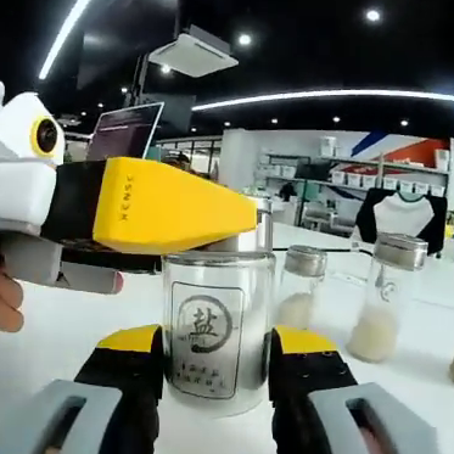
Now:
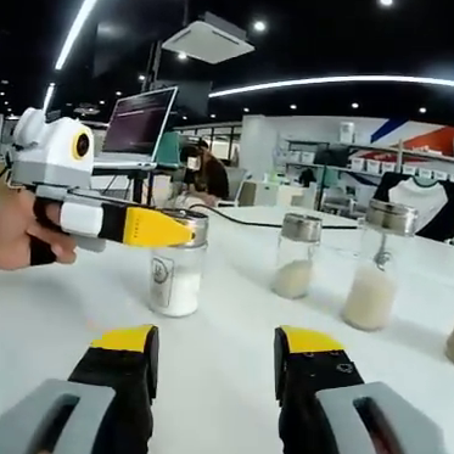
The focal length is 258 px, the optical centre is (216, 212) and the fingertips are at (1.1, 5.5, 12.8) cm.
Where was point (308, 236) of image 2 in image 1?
[312, 271]
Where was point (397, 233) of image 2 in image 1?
[406, 268]
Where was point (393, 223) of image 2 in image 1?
[403, 259]
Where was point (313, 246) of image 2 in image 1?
[316, 280]
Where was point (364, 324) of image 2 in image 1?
[370, 356]
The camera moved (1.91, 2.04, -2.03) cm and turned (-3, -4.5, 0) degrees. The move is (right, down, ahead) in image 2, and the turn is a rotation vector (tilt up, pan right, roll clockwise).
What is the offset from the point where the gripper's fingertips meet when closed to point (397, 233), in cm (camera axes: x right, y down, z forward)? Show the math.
Same point in image 1: (406, 268)
Lens distortion: too large to triangulate
Depth by eye ~ 18.2 cm
Right of the camera ~ 15.6 cm
Down from the camera ~ 1.8 cm
Offset = (right, down, depth) - fingertips = (15.6, 1.8, 18.2) - (1.1, 5.5, 12.8) = (14.5, -3.7, 5.4) cm
Is that point where the fingertips would close? no
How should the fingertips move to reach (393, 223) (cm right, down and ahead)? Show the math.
Same point in image 1: (403, 259)
Lens distortion: too large to triangulate
Depth by eye ~ 18.3 cm
Right of the camera ~ 15.2 cm
Down from the camera ~ 1.0 cm
Offset = (right, down, depth) - fingertips = (15.2, 1.0, 18.3) - (1.1, 5.5, 12.8) = (14.1, -4.5, 5.5) cm
Is that point where the fingertips would close? no
